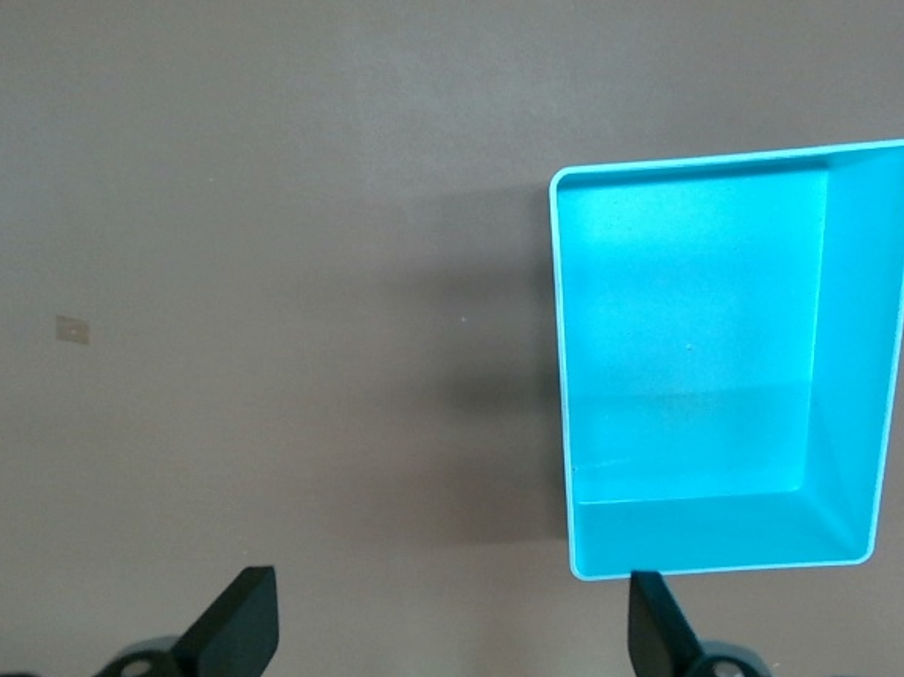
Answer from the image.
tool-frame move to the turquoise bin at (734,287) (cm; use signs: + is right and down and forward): (21, -9, 36)
